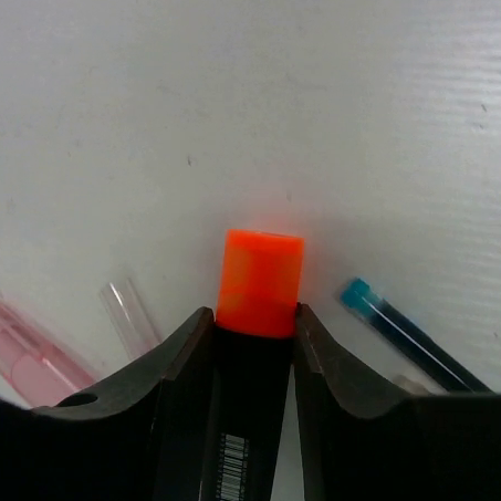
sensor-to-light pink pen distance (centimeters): 18
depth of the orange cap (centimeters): 13
